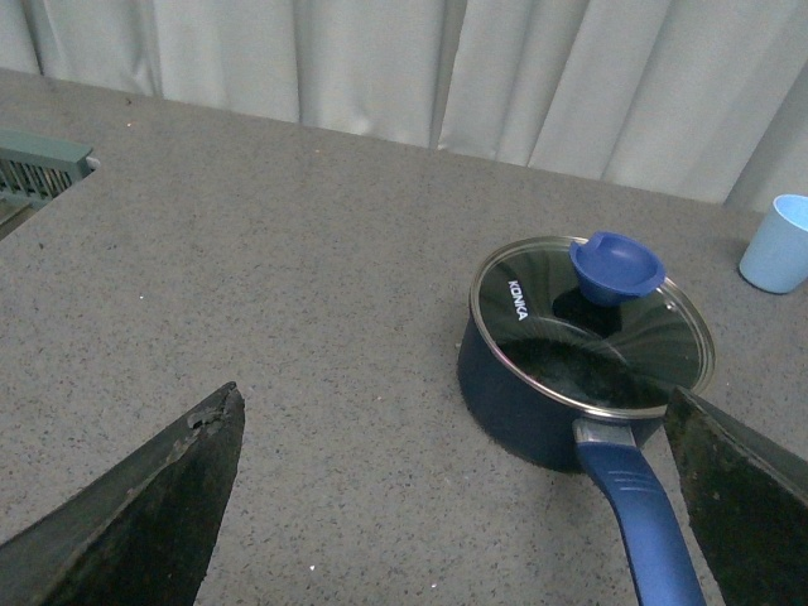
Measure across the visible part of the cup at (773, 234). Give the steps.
Actual size ≈ 9.4 cm
Edge pixels: (773, 202), (773, 292)
Size in the image = 292 − 202 = 90 px
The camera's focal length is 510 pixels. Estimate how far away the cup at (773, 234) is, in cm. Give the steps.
Distance from the camera = focal length × actual size ÷ size in the image = 510 × 9.4 ÷ 90 = 53.3 cm
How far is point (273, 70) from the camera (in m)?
0.652
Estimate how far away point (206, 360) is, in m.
0.390
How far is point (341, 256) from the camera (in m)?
0.498
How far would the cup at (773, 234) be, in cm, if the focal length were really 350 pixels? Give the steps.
Distance from the camera = focal length × actual size ÷ size in the image = 350 × 9.4 ÷ 90 = 36.6 cm
